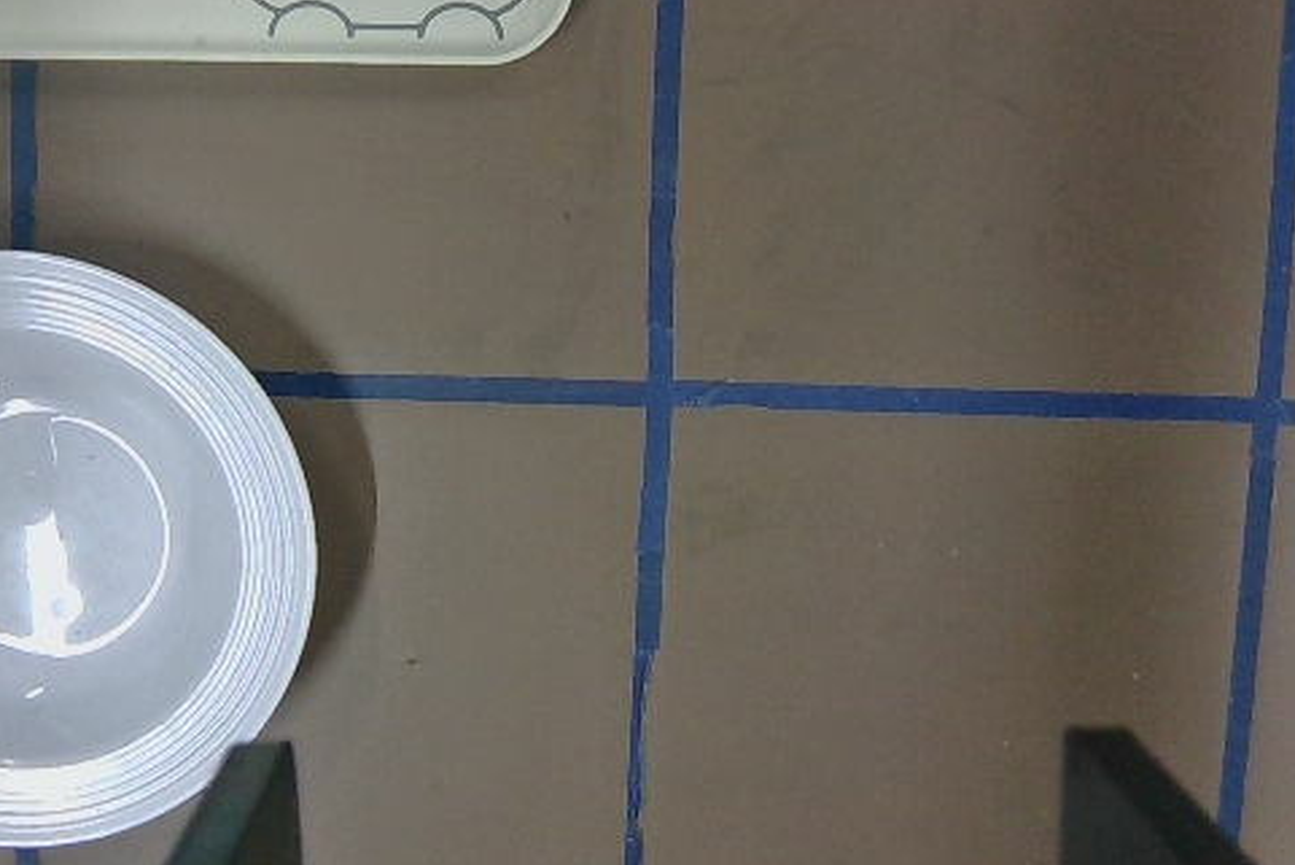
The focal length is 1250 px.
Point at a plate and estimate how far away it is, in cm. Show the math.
Pixel: (14, 540)
Edges: (13, 254), (13, 844)
Apparent span = 844 − 254 = 590 px
Real span ≈ 22.5 cm
Depth = focal length × real span / apparent span = 1250 × 22.5 / 590 = 47.7 cm
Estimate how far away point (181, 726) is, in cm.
48.0
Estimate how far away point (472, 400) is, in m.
0.488
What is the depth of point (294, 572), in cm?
46.8
